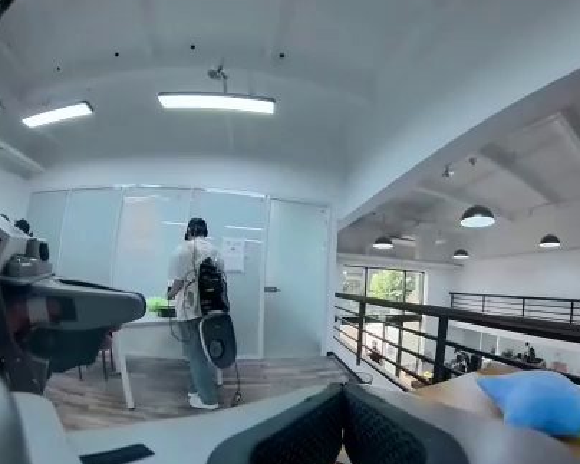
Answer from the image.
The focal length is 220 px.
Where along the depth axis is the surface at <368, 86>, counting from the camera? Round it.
Roughly 2.6 m from the viewpoint.
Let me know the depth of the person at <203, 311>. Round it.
The person at <203, 311> sits about 1.7 m away.
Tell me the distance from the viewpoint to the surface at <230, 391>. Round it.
Estimated at 1.9 m.
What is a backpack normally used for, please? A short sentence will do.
It is used for carrying belongings on one's back.
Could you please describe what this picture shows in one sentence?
A wide-angle view of a bright indoor space with someone wearing a backpack standing at a white table by frosted glass panels, dark robotic equipment in the foreground, and a railing overlooking a lower area on the right.
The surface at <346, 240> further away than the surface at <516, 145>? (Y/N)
Y.
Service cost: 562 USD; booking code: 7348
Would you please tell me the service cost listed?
562 USD
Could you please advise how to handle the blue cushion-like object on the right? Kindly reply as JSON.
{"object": "blue cushion-like object", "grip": "gentle pinch near the middle", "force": "light", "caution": "it looks soft, so lift it slowly and let it change shape"}
